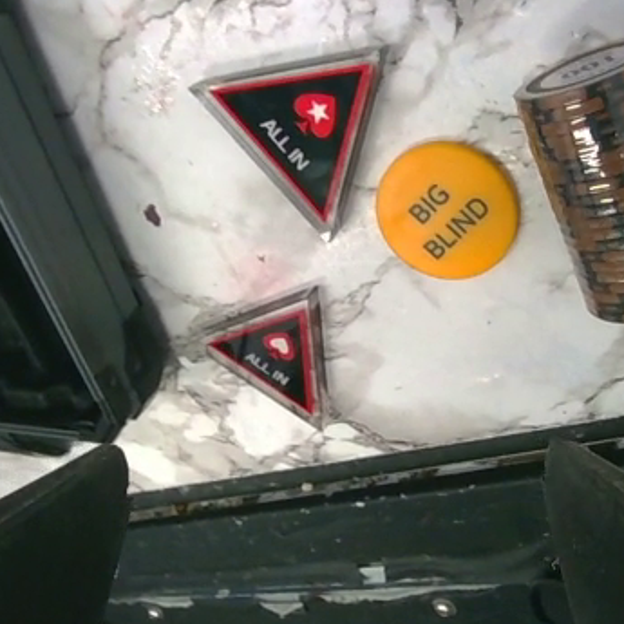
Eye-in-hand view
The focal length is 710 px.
How far from the tips of my gripper is the triangular token at pixel x=295, y=114? [m] No need to be exact.
0.13
from the fingertips, is the yellow round token at pixel x=449, y=203 under 0.3 m away
Answer yes or no.
yes
